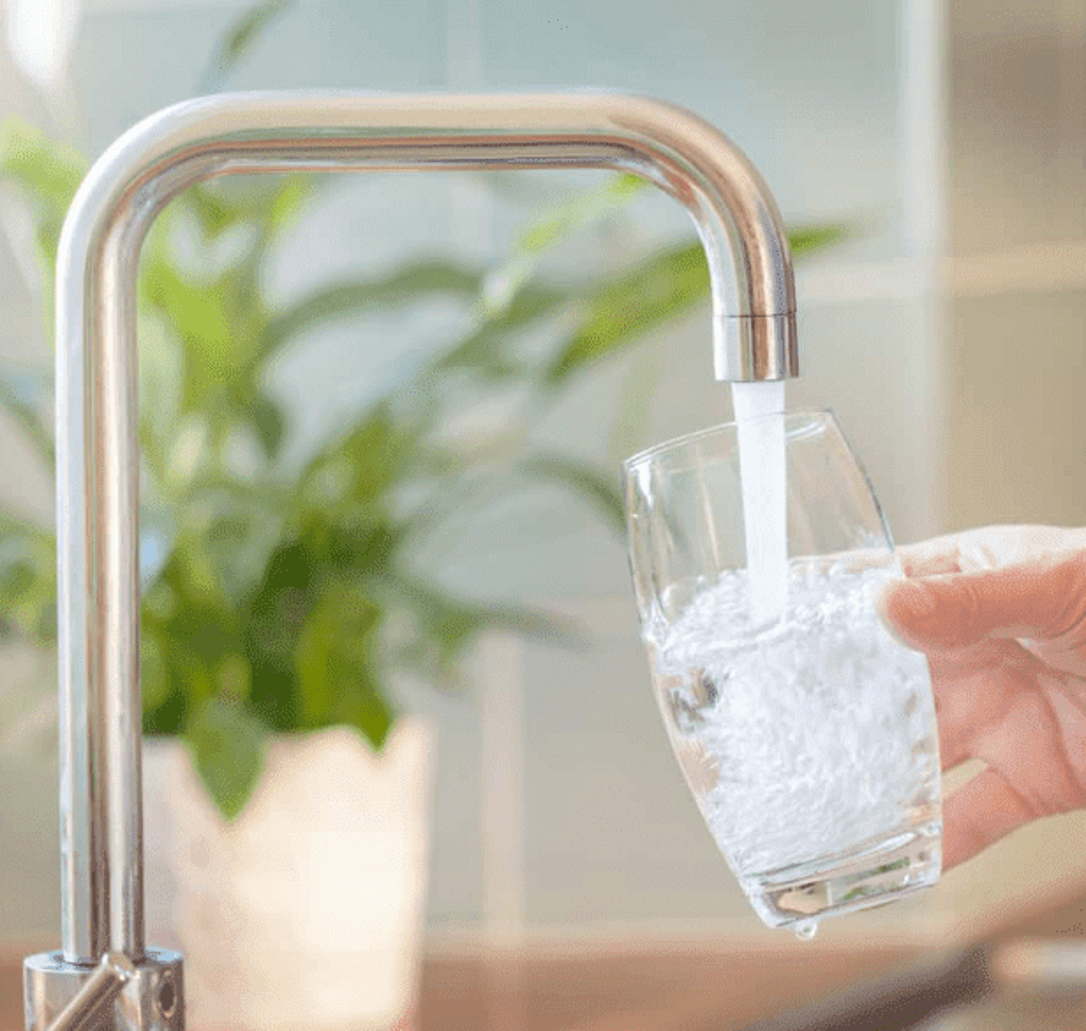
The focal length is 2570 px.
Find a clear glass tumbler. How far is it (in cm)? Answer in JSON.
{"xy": [785, 667], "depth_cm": 59.2}
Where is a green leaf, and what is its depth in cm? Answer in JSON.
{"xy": [656, 298], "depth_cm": 103.8}
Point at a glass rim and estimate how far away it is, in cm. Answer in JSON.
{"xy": [723, 429], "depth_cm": 60.5}
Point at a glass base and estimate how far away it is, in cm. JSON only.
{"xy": [848, 878], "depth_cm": 61.4}
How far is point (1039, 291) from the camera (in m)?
1.30
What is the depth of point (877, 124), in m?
1.32
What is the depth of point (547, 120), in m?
0.53
